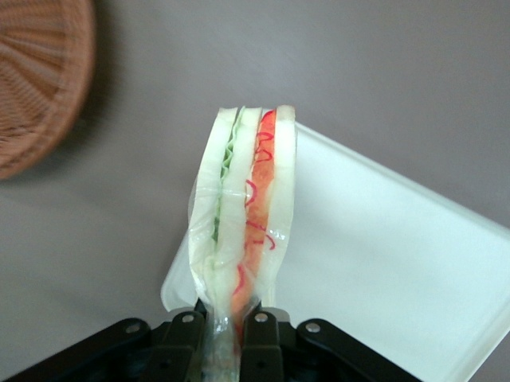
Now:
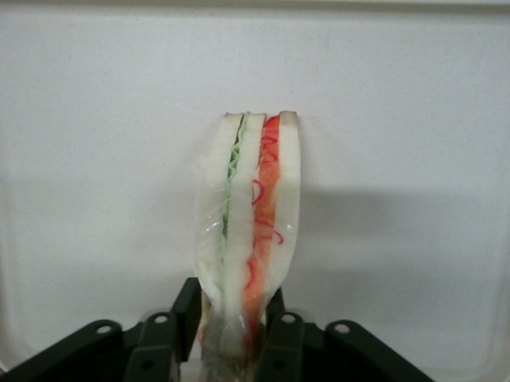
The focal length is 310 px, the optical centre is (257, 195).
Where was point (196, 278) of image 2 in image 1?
on the gripper
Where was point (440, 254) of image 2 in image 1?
[434, 341]
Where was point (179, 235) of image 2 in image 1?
[303, 273]
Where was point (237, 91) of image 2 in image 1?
[376, 215]
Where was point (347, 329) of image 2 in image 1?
on the gripper
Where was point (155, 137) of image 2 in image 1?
[319, 218]
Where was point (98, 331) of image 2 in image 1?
on the gripper
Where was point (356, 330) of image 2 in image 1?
on the gripper
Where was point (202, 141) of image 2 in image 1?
[343, 231]
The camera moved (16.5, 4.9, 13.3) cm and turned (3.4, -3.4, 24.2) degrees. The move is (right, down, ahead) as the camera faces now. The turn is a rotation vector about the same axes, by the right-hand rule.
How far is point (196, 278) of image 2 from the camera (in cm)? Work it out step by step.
Match in image 1: it moves with the camera, so can't triangulate
Depth ≈ 15.7 cm
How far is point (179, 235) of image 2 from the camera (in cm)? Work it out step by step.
Match in image 1: (303, 273)
Lens distortion: small
Corrected for the turn = (303, 273) rotated by (-3.4, 3.4, -24.2) degrees = (355, 263)
Shift in x = 355 − 179 = 176 px
Pixels from centre = 355 − 257 = 98 px
Depth = (focal length × move right − pixels from centre × move ahead) / shift = (310 × 16.5 − 98 × 13.3) / 176 = (5115 − 1303.4) / 176 = 3811.6 / 176 = 21.7 cm
